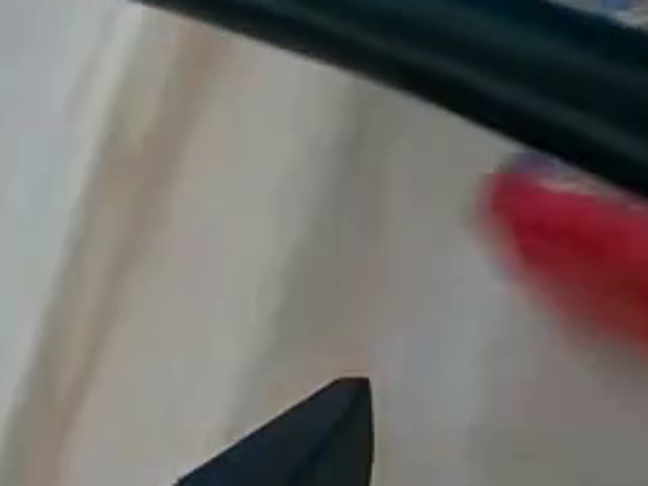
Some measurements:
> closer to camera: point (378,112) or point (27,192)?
point (378,112)
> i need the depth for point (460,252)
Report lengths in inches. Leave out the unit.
5.7
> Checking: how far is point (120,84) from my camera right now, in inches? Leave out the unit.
7.4
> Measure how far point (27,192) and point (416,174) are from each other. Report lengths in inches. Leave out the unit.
3.4
